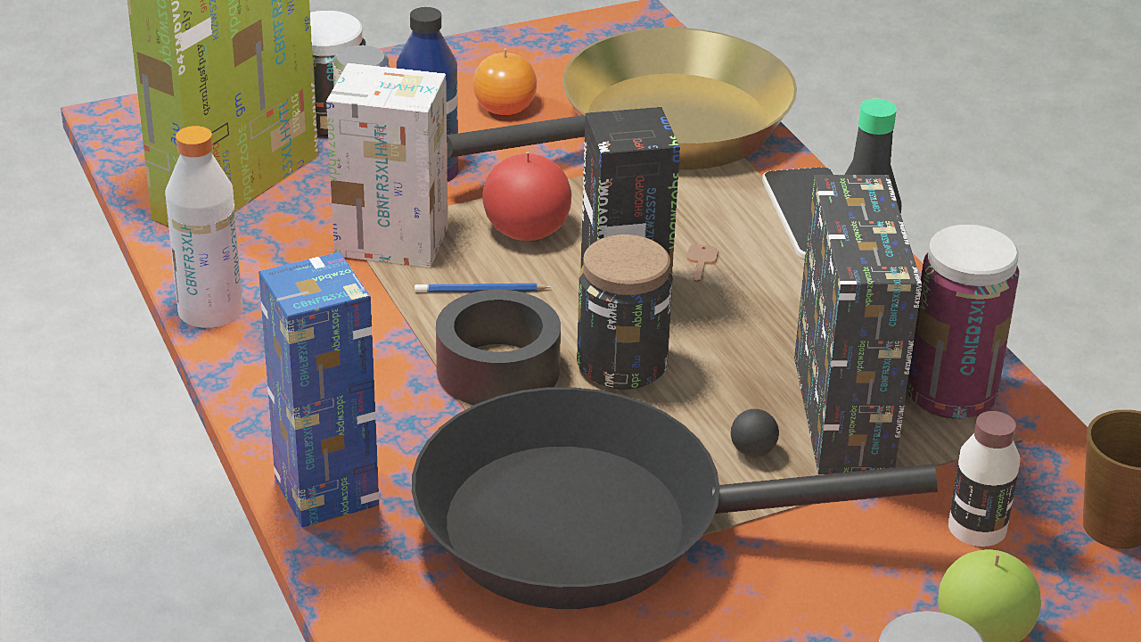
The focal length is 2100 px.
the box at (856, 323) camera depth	163 cm
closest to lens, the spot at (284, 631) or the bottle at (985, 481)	the bottle at (985, 481)
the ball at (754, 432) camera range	171 cm
